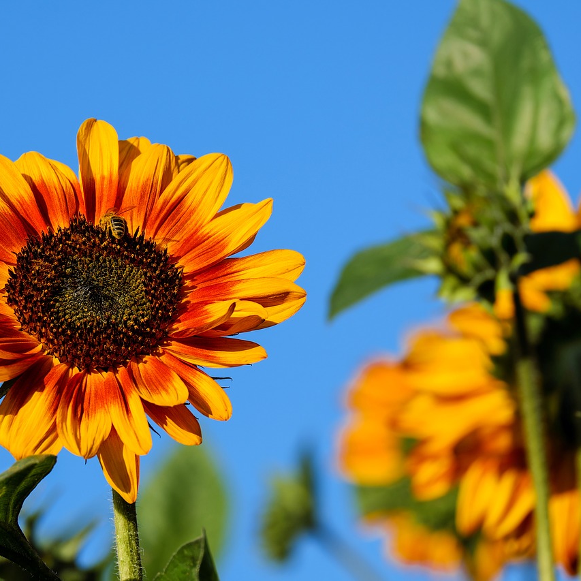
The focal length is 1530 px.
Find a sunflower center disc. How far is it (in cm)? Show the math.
Pixel: (94, 295)
Endpoints: (8, 281), (176, 309)
Span in the image = √((176 - 8)² + (309 - 281)²) = 170 px
Physical span ≈ 6.1 cm
Distance from the camera = focal length · physical span / span in the image = 1530 · 6.1 / 170 = 54.9 cm
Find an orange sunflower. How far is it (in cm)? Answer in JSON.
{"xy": [95, 297], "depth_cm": 55.2}
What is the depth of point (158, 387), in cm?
52.3
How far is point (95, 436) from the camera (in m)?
0.509
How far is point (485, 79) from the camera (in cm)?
74.1
